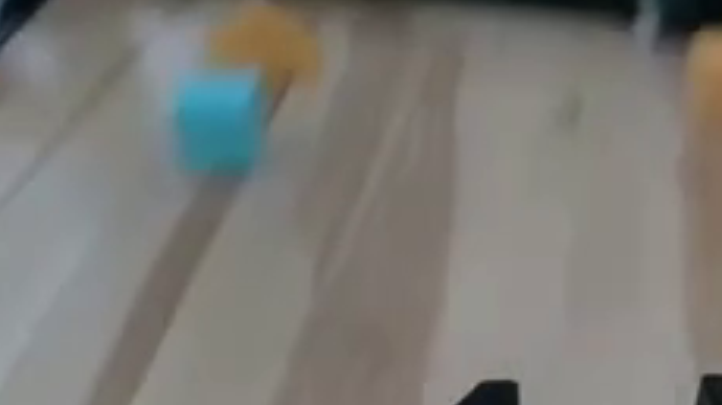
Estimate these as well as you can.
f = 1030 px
Query: If the light blue block located at (218, 108) were knocked straight sideways toward the farther of the photo's left and right edges, which edge would it head for, right or left?
Result: right
Query: Sliding the camera sideways to centre the light blue block located at (218, 108), which way should it move, left or right?
Result: left
